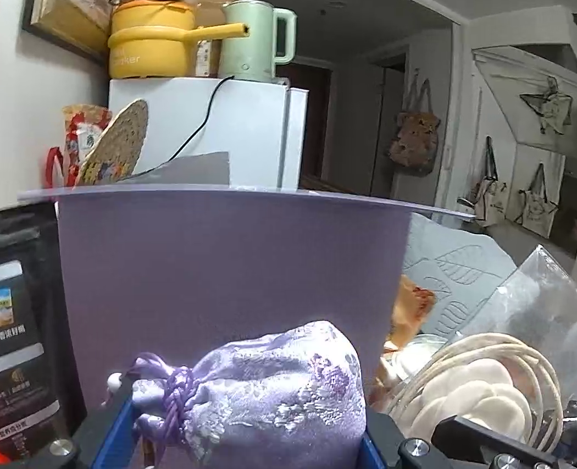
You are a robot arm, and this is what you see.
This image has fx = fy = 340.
Estimate the distance from the camera to the point at (132, 14).
Options: 0.31 metres | 0.63 metres
0.63 metres
Tell me the distance from the viewpoint to the point at (425, 121).
Options: 3.75 metres | 1.97 metres | 13.62 metres | 7.15 metres
1.97 metres
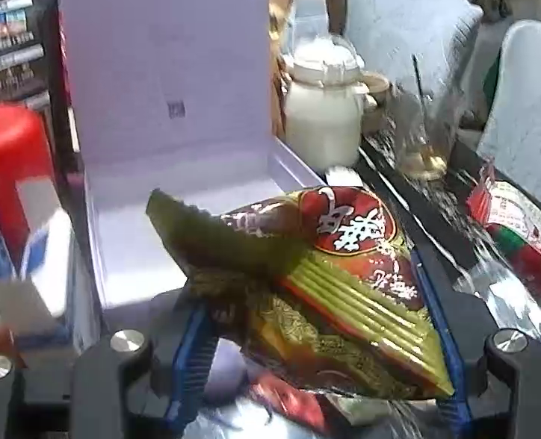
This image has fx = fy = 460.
Estimate the distance from the camera to the point at (58, 387).
Options: 0.07 metres | 0.03 metres
0.07 metres
Tell me the distance from the viewpoint to the point at (351, 56).
Options: 0.73 metres | 1.09 metres | 0.49 metres
0.49 metres
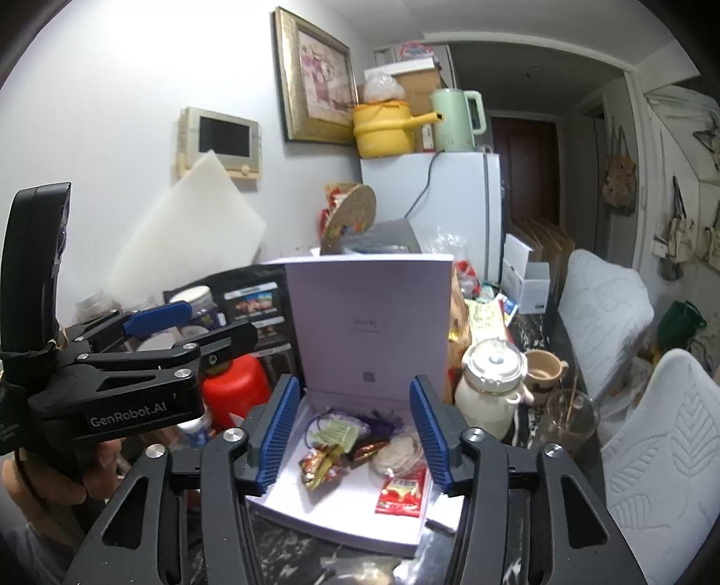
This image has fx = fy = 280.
Estimate the distance from the camera to the point at (356, 68).
Options: 1.45 metres | 0.90 metres
0.90 metres
Tell me the distance from the viewpoint to the point at (381, 482).
Options: 0.15 metres | 0.33 metres
0.33 metres
